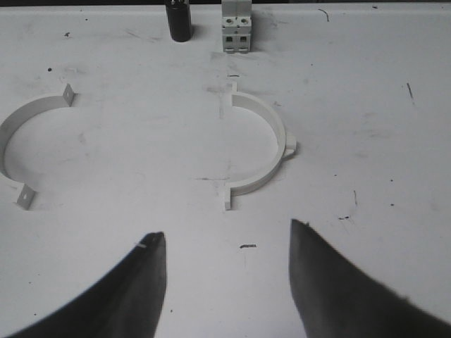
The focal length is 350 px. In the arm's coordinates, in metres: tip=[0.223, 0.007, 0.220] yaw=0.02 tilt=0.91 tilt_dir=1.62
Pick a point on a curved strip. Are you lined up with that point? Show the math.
Curved strip: pixel (43, 103)
Spot straight below the gripper: (241, 329)
Gap right in the image: about -0.219 m
Gap up in the image: about 0.237 m
Image right, in the arm's axes = (cos(yaw), sin(yaw)) = (cos(0.02), sin(0.02)) = (1.000, 0.020)
Image up, in the arm's axes = (-sin(yaw), cos(yaw)) = (-0.020, 1.000)
Move = gap right * image right + gap up * image up = -0.219 * (1.000, 0.020) + 0.237 * (-0.020, 1.000) = (-0.224, 0.233) m
New position = tip + move = (0.223, 0.007) + (-0.224, 0.233) = (-0.001, 0.240) m
Length of the move = sqrt((-0.224)^2 + 0.233^2) = 0.323 m
Lined up (within 0.02 m)? 0.323 >= 0.02, so no
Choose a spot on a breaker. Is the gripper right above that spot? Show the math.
Breaker: pixel (232, 28)
Spot straight below the gripper: (241, 329)
Gap right in the image: about 0.002 m
Gap up in the image: about 0.322 m
Image right, in the arm's axes = (cos(yaw), sin(yaw)) = (cos(0.02), sin(0.02)) = (1.000, 0.020)
Image up, in the arm's axes = (-sin(yaw), cos(yaw)) = (-0.020, 1.000)
Move = gap right * image right + gap up * image up = 0.002 * (1.000, 0.020) + 0.322 * (-0.020, 1.000) = (-0.004, 0.322) m
New position = tip + move = (0.223, 0.007) + (-0.004, 0.322) = (0.219, 0.329) m
Length of the move = sqrt((-0.004)^2 + 0.322^2) = 0.322 m
Lined up (within 0.02 m)? 0.322 >= 0.02, so no
